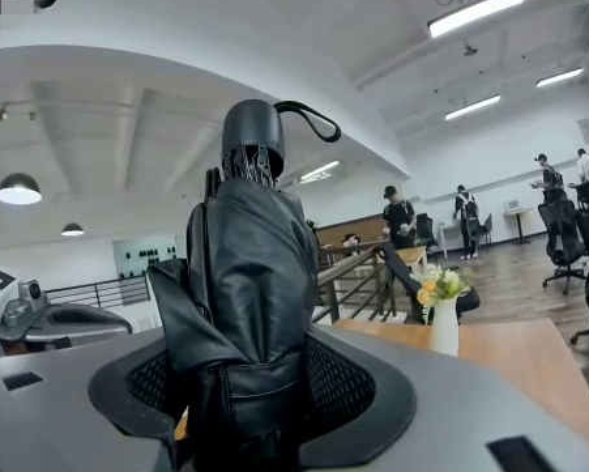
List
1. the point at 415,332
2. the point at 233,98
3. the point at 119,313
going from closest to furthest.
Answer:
the point at 415,332, the point at 233,98, the point at 119,313

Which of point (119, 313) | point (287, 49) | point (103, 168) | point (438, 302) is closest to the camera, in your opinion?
point (438, 302)

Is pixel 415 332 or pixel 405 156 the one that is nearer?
pixel 415 332

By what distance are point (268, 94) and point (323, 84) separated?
1044mm

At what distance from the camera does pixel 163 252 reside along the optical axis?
6004 mm

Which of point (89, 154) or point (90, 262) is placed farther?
point (90, 262)

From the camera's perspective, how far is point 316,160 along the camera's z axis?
507.9 cm

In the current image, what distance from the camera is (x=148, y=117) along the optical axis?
2260 millimetres

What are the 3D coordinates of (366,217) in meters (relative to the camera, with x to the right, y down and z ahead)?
(1.958, -0.480, 5.323)

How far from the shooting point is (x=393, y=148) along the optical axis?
3.64 metres

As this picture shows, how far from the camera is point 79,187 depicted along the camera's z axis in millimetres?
3154

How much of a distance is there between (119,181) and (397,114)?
6734mm

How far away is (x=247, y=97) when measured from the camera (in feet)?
3.25

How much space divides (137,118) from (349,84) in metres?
3.29

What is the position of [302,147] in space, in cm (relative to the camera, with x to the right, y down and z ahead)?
(22.1, -203.4, 431.4)

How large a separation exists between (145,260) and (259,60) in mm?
6809

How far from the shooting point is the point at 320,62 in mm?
1812

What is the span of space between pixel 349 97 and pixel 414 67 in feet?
4.71

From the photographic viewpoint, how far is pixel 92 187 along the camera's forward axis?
3432 mm

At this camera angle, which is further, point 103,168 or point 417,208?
point 417,208

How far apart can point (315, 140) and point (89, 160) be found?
487.7 centimetres

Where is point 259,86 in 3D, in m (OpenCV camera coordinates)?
(-0.180, -0.876, 0.970)

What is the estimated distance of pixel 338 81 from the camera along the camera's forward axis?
2093 millimetres
